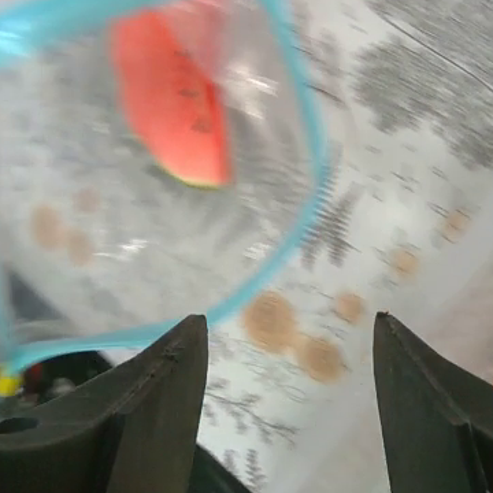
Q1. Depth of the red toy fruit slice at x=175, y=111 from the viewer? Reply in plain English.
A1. The estimated depth of the red toy fruit slice at x=175, y=111 from the camera is 254 mm.

